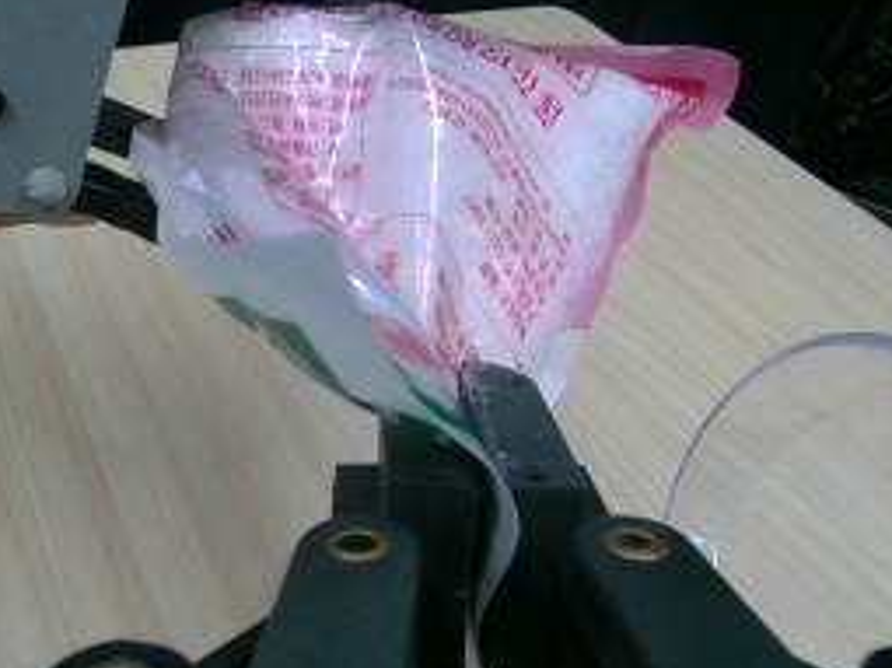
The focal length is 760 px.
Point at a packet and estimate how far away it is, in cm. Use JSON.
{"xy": [355, 141], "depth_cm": 13.3}
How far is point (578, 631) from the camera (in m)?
0.075
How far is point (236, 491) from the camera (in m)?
0.288
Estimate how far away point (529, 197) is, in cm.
14.6
